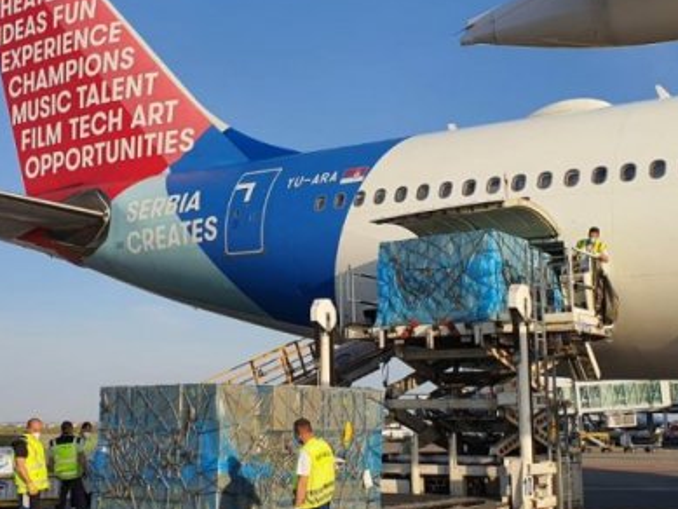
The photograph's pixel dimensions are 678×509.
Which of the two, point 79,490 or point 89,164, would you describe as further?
point 89,164

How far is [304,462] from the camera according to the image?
928 centimetres

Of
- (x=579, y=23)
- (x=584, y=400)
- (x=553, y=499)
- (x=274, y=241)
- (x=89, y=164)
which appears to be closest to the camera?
(x=579, y=23)

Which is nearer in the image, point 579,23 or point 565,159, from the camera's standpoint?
point 579,23

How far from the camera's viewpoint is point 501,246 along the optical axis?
14571mm

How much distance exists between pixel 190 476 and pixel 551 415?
615 centimetres

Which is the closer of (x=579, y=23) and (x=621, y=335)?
(x=579, y=23)

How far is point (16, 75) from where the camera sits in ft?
73.5

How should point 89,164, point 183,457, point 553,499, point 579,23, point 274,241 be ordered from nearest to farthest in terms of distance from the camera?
point 579,23
point 183,457
point 553,499
point 274,241
point 89,164

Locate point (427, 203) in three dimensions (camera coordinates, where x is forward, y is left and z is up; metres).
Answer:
(16.66, -1.39, 0.81)

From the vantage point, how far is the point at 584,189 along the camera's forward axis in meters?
15.2

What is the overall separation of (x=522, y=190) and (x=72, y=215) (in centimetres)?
877

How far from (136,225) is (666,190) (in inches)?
393

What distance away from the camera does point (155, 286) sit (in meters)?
19.9

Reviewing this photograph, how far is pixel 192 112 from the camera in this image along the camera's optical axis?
2093cm

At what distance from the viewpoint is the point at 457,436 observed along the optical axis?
1681 cm

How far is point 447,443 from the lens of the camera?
53.7ft

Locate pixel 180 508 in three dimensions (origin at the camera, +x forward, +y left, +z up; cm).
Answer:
(1051, 158, -253)

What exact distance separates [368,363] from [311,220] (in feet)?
8.42

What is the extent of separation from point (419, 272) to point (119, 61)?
364 inches

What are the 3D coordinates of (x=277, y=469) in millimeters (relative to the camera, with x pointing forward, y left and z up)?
(11197, 648, -2276)

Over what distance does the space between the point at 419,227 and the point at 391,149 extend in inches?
83.3

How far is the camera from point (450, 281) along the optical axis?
14.8 meters
